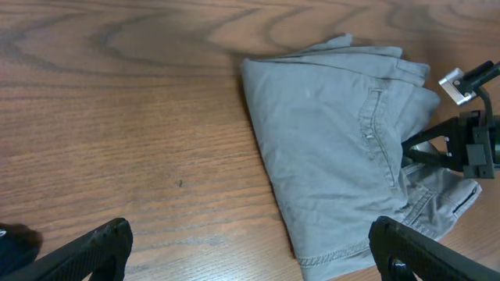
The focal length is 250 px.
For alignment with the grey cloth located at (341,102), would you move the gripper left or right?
Right.
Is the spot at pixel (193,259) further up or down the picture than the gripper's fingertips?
Down.
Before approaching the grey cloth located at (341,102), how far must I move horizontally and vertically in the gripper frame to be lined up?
117 millimetres right, then 30 millimetres down.
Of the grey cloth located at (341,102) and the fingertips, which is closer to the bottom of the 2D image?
The fingertips.
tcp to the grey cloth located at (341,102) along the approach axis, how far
253 millimetres.
